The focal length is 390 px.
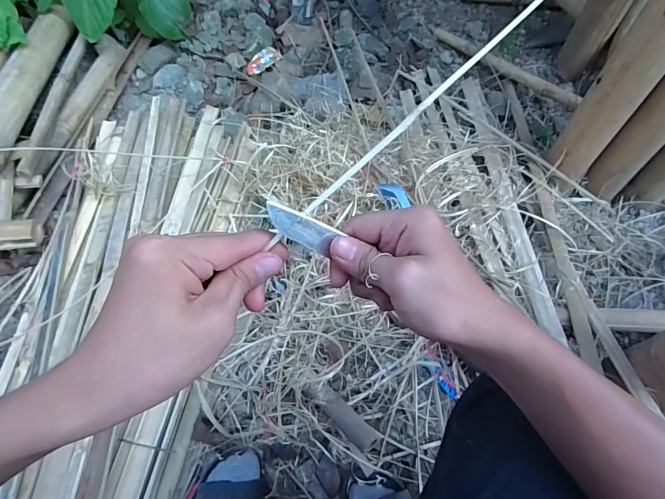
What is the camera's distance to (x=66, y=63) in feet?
3.008

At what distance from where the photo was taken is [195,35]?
1.132 meters

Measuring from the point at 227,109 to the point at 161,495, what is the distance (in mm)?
839

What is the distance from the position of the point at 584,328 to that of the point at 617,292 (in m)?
0.208

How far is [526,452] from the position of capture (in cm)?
30.2

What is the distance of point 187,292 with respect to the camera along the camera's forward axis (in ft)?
0.639

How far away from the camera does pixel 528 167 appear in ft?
2.831

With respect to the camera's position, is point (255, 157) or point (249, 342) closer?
point (249, 342)

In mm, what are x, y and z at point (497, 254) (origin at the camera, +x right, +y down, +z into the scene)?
(309, 10, 730)

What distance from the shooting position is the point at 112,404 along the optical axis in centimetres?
17.6

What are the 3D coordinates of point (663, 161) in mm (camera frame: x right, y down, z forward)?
(661, -175, 784)

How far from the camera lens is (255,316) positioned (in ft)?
2.400

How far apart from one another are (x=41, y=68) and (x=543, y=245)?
1148 millimetres

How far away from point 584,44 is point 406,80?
48.4 centimetres

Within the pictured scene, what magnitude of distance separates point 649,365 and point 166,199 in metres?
0.863

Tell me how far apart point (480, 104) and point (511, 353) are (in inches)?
37.80

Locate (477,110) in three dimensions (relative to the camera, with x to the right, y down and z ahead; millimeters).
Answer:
(374, -361, 1010)

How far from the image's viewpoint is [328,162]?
0.800 m

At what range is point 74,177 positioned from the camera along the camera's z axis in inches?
31.87

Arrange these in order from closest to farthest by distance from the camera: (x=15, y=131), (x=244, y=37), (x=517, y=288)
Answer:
(x=517, y=288), (x=15, y=131), (x=244, y=37)

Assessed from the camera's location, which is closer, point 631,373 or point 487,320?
point 487,320

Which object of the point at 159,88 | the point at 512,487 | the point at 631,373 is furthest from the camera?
the point at 159,88

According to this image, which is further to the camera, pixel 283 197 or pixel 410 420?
pixel 283 197
